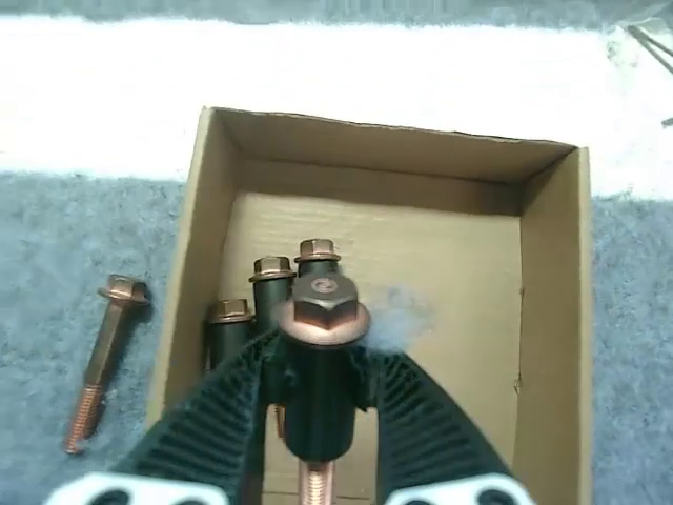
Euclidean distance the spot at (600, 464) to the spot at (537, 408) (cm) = 5.0
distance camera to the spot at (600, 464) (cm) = 21.4
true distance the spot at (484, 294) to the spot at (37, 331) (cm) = 20.0
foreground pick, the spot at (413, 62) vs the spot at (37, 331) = spot at (37, 331)
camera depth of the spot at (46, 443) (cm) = 19.9
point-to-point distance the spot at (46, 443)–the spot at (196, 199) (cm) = 12.6
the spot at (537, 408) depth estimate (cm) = 19.6
